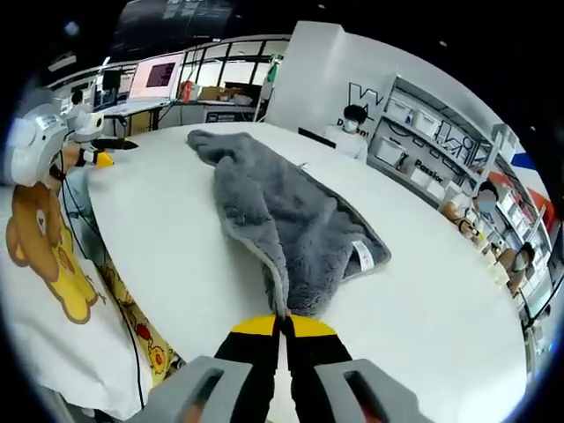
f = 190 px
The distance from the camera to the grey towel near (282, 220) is 31.7 cm.
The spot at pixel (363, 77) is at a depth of 177.4 cm.
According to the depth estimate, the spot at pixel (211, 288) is 19.3 cm from the camera.
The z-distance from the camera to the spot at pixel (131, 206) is 24.7 cm.
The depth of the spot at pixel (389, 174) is 185.3 cm.
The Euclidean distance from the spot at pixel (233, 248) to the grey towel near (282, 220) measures 10.3 cm.
